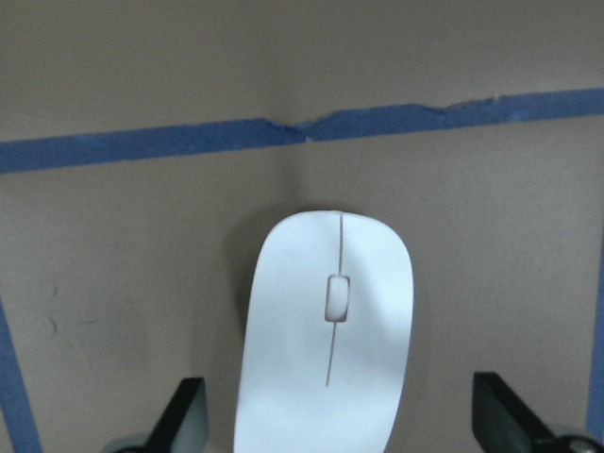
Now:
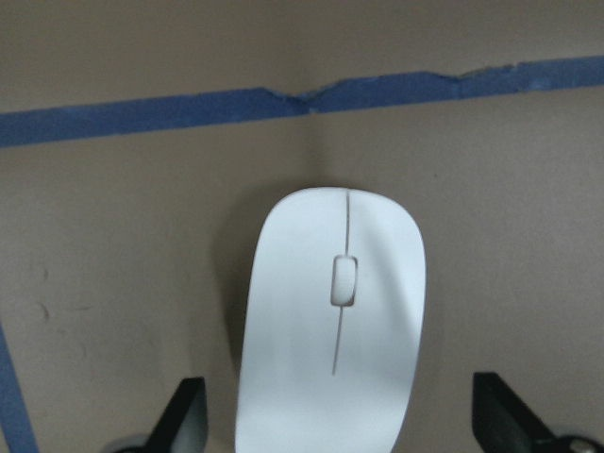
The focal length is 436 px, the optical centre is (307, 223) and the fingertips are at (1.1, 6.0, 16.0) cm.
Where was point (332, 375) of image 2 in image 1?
[326, 386]
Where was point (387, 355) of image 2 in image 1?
[377, 367]
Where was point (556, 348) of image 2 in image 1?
[537, 359]
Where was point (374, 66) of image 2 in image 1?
[365, 99]
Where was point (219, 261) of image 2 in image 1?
[220, 277]
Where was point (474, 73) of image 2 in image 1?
[458, 105]
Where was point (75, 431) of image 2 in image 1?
[80, 438]
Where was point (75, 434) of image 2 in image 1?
[80, 440]
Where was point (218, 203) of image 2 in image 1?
[220, 224]
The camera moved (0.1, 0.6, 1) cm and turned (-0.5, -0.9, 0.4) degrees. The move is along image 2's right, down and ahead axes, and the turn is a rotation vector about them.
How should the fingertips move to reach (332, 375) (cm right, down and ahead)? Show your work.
Match in image 1: (326, 386)
Lens distortion: small
With the camera's turn undone = (326, 386) rotated by (0.5, 0.9, -0.4) degrees = (334, 382)
Parallax in y = 382 - 375 = 7 px, too small to triangulate
Depth by eye ~ 14.0 cm
Right of the camera = (x - centre x) * depth / focal length = (332 - 307) * 14.0 / 436 = 0.8 cm
Down from the camera = (y - centre y) * depth / focal length = (375 - 223) * 14.0 / 436 = 4.9 cm
From the fingertips = (right, down, depth) - fingertips = (0.8, 4.9, 14.0) - (1.1, 6.0, 16.0) = (-0.3, -1.1, -2.0) cm
Between the fingers? maybe
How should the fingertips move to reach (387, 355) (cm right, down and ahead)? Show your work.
Match in image 1: (377, 367)
Lens distortion: small
With the camera's turn undone = (377, 367) rotated by (0.5, 0.9, -0.4) degrees = (385, 363)
Parallax in y = 363 - 355 = 8 px, too small to triangulate
Depth by eye ~ 14.1 cm
Right of the camera = (x - centre x) * depth / focal length = (387 - 307) * 14.1 / 436 = 2.6 cm
Down from the camera = (y - centre y) * depth / focal length = (355 - 223) * 14.1 / 436 = 4.3 cm
From the fingertips = (right, down, depth) - fingertips = (2.6, 4.3, 14.1) - (1.1, 6.0, 16.0) = (1.5, -1.7, -1.9) cm
Between the fingers? no
